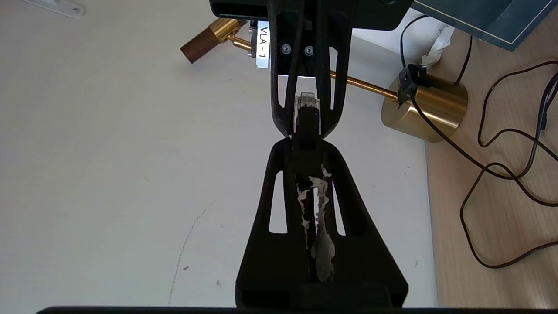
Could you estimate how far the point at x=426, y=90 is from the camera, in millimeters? 514
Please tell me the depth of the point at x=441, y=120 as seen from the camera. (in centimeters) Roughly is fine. 52
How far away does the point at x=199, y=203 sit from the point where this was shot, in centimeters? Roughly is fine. 43
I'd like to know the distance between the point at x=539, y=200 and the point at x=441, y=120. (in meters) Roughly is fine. 0.21
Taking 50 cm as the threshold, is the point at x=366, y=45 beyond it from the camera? yes
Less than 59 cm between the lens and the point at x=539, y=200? yes
